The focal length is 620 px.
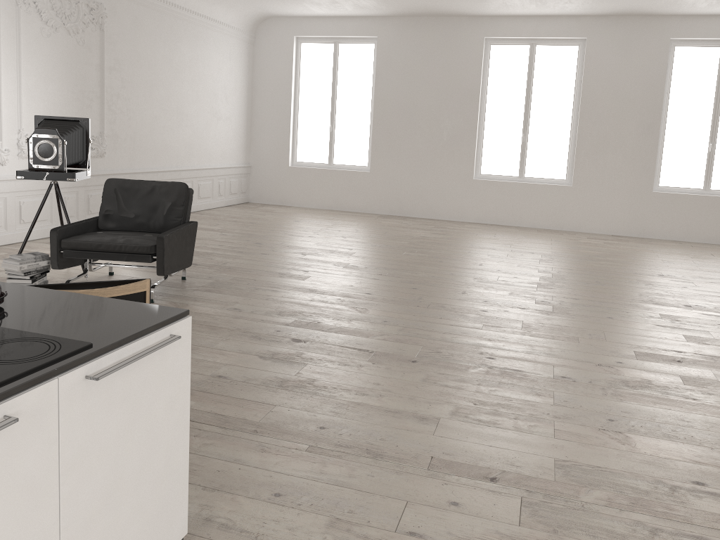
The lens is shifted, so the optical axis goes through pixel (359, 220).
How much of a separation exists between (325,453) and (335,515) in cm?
48

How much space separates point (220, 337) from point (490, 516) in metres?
2.52

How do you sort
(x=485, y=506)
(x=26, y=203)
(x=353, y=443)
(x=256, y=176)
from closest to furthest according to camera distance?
(x=485, y=506) < (x=353, y=443) < (x=26, y=203) < (x=256, y=176)

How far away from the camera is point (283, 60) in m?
12.7

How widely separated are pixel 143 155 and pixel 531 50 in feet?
23.2

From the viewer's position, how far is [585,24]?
10939 mm

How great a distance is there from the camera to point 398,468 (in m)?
2.81

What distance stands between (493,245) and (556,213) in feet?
9.10

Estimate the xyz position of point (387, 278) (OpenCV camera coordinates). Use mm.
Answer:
(289, 625, 6640)

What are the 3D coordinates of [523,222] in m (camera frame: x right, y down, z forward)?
(3.06, 0.04, 11.62)

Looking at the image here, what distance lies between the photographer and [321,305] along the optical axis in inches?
215

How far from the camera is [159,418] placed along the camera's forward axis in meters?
1.89

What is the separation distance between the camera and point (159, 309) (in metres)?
2.00

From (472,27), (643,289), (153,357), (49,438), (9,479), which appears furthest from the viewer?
(472,27)

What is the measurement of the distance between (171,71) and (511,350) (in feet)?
25.6

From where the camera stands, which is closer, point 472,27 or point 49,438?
point 49,438

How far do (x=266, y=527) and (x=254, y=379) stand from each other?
4.73ft

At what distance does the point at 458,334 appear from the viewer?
15.9 ft

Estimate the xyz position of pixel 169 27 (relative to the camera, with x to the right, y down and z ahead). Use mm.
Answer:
(-3072, -3109, 10001)

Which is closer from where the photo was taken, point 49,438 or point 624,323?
point 49,438

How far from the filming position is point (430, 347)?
4.49 meters

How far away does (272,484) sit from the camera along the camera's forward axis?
8.60ft

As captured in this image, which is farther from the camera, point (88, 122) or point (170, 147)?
point (170, 147)
